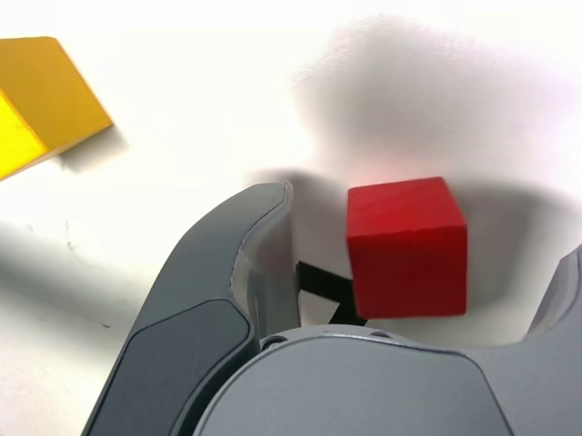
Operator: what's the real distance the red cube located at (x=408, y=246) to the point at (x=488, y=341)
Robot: My estimate is 4.5 inches.
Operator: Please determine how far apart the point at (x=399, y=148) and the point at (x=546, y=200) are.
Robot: approx 2.5 inches
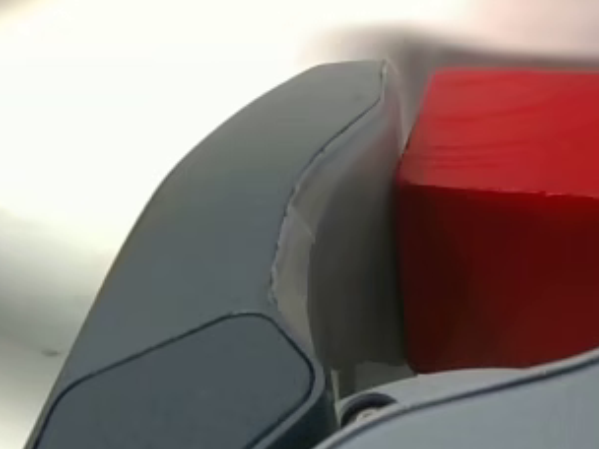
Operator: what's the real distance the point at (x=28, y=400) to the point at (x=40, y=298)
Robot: My estimate is 2.1 inches.
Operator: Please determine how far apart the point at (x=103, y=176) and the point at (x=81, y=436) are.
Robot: approx 5.7 inches
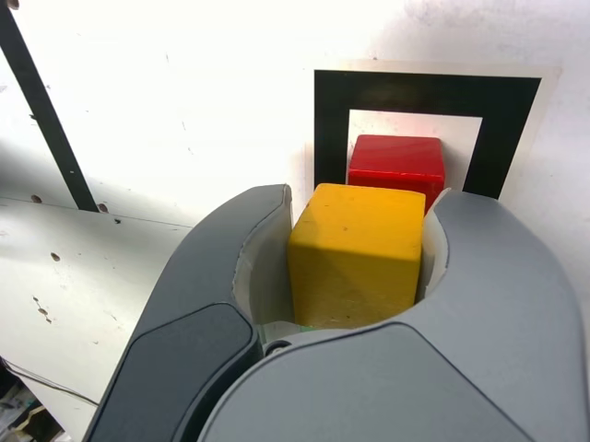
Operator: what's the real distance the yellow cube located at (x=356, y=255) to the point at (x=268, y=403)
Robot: My estimate is 2.3 inches.
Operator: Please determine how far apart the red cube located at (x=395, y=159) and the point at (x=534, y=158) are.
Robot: approx 2.7 inches
